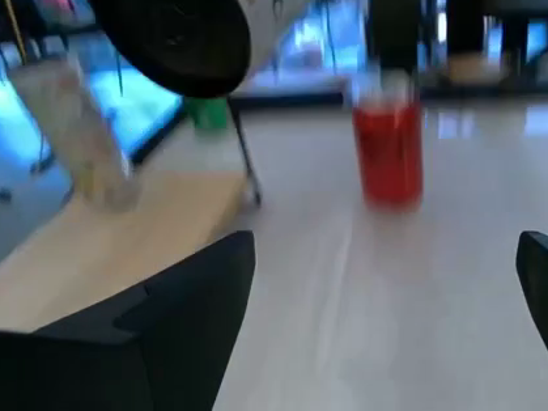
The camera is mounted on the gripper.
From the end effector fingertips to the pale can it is 368mm.
